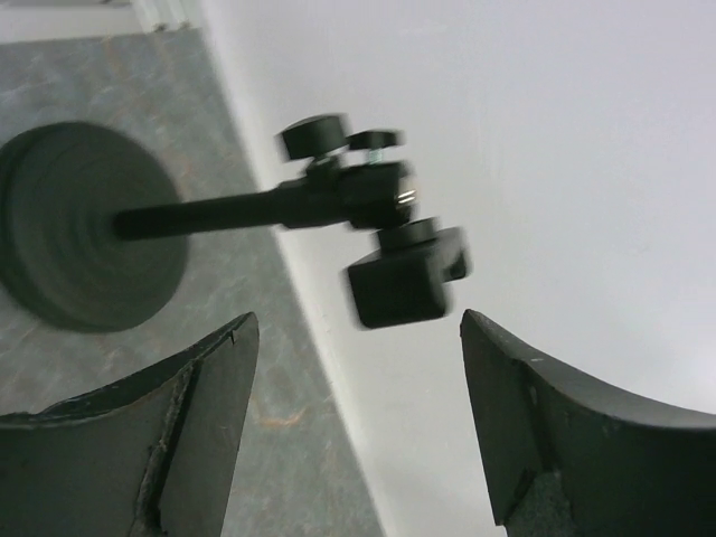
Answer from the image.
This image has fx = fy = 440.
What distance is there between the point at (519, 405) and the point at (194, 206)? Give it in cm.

I get 17.1 centimetres.

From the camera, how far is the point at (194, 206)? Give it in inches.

Somewhere near 8.1 inches.

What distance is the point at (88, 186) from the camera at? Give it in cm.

It's 21.8 centimetres away.

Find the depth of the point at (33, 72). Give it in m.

Approximately 0.213 metres.

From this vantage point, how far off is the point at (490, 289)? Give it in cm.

Around 42.2 centimetres.

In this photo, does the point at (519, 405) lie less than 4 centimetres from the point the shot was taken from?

No.

